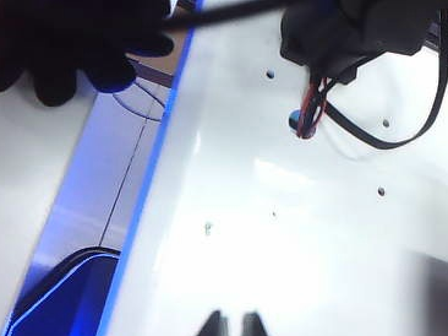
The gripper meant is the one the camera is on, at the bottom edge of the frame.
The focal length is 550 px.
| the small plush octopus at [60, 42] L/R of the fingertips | left |
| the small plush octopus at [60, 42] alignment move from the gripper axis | left: 4.0in, down: 1.1in |
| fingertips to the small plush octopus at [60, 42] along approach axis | 7.1in |
